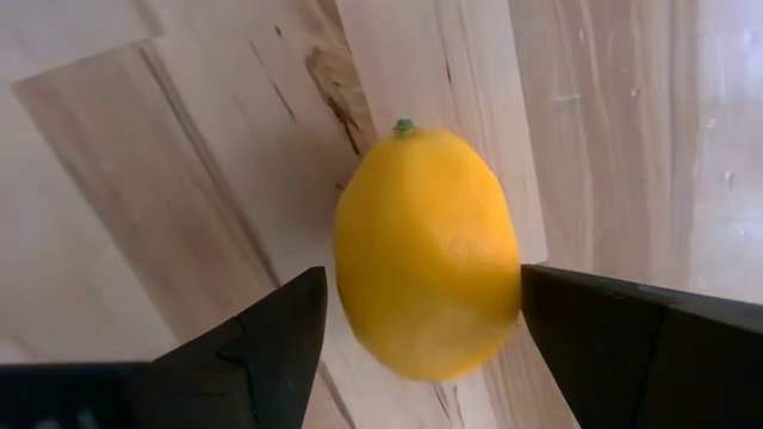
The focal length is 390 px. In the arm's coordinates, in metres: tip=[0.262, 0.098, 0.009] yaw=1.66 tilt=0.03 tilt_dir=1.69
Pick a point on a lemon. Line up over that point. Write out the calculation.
Lemon: at (427, 254)
Spot straight below the gripper: (426, 281)
Gap right in the picture ≈ -0.002 m
Gap up in the picture ≈ 0.017 m
Picture right, in the arm's axes = (cos(yaw), sin(yaw)) = (cos(1.66), sin(1.66)) = (-0.089, 0.996)
Picture up, in the arm's axes = (-sin(yaw), cos(yaw)) = (-0.996, -0.089)
Move = gap right × picture right + gap up × picture up = -0.002 × (-0.089, 0.996) + 0.017 × (-0.996, -0.089) = (-0.017, -0.004) m
New position = tip + move = (0.262, 0.098) + (-0.017, -0.004) = (0.245, 0.094) m
Length of the move = √((-0.017)² + (-0.004)²) = 0.017 m
Lined up already (within 0.02 m)? 0.017 < 0.02, so yes
